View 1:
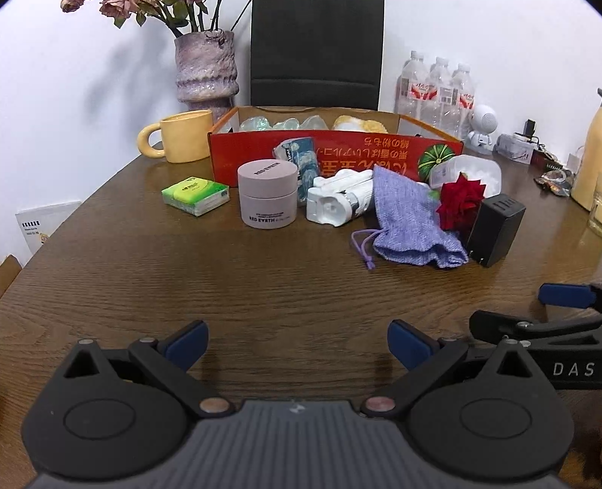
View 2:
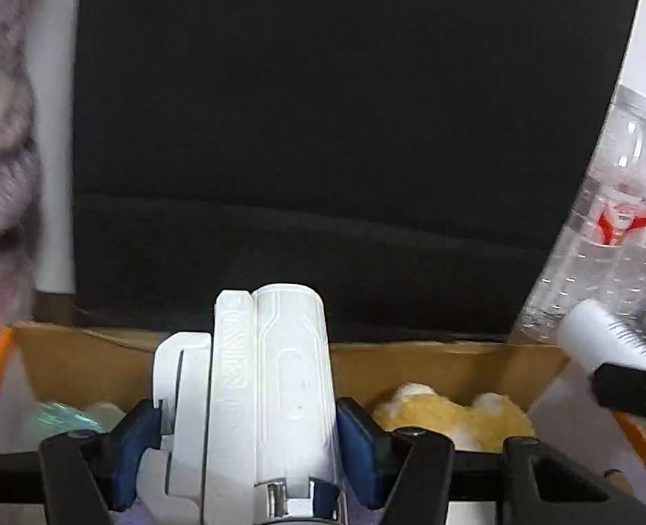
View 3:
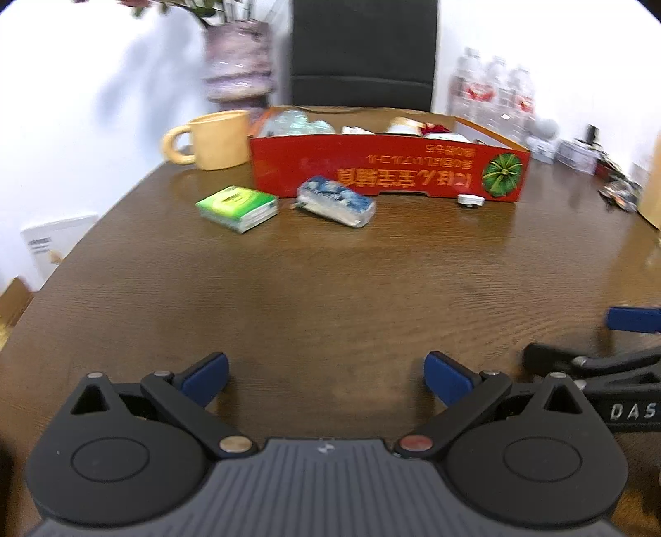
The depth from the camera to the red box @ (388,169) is 0.301m.
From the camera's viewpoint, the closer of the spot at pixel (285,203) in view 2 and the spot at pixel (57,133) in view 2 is the spot at pixel (285,203) in view 2.
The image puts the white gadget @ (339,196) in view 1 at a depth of 0.248m.
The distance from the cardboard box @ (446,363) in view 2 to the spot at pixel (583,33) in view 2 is 0.180m.
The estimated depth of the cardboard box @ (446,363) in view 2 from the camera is 0.264m.
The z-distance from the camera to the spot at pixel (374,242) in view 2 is 0.245m.
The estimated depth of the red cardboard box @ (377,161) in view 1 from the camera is 0.322m.
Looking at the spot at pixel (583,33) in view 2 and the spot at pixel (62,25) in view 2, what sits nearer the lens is the spot at pixel (583,33) in view 2.
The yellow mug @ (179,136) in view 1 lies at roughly 0.396m from the camera.
